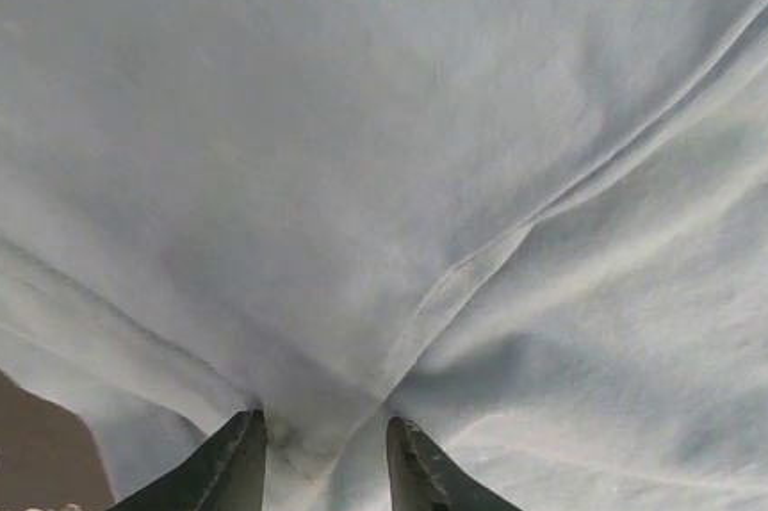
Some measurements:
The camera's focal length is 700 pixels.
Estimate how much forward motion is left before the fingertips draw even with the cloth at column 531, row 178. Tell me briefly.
Close to 0.027 m.
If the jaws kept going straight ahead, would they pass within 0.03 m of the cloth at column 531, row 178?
Nope.
